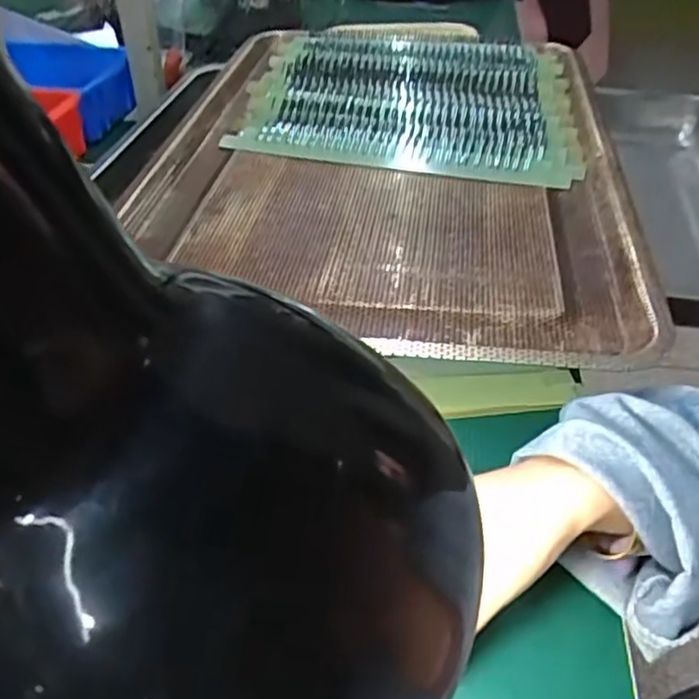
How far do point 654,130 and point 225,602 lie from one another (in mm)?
769

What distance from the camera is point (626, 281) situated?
1.481ft

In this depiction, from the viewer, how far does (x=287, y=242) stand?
510 mm

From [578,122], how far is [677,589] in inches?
18.78

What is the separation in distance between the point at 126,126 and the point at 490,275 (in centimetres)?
54.7

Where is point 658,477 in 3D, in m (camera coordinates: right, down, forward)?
(0.135, 0.056, 0.302)

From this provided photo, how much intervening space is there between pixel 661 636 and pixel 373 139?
45.6 cm

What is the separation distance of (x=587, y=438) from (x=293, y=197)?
34.0cm

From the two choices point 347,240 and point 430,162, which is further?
point 430,162

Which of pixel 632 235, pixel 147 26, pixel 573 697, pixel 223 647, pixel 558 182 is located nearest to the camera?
pixel 223 647

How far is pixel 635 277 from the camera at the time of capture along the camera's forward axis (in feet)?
1.475

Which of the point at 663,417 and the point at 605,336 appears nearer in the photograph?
the point at 663,417

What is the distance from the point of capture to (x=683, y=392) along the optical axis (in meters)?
0.387

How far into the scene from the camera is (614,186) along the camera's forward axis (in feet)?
1.785

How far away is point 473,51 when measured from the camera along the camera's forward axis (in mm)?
782

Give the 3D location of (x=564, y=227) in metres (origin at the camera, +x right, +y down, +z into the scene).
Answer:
(0.163, -0.092, 0.523)

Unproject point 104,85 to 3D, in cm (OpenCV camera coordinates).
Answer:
(-26.0, -28.0, 73.1)

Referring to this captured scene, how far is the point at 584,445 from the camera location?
32.1cm

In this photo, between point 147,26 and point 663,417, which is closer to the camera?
point 663,417

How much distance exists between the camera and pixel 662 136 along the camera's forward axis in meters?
0.735

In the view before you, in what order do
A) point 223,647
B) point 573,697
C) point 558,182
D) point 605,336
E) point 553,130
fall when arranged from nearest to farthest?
point 223,647, point 573,697, point 605,336, point 558,182, point 553,130

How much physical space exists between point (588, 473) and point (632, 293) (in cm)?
17.5

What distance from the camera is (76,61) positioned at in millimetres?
825
